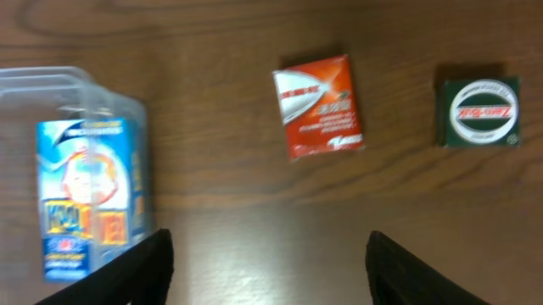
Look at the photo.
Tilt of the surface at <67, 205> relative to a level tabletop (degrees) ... 0
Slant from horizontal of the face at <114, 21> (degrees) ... 0
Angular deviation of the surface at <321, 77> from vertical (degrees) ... 87
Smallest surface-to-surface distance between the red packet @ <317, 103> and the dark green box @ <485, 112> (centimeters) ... 7.4
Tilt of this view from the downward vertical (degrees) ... 6
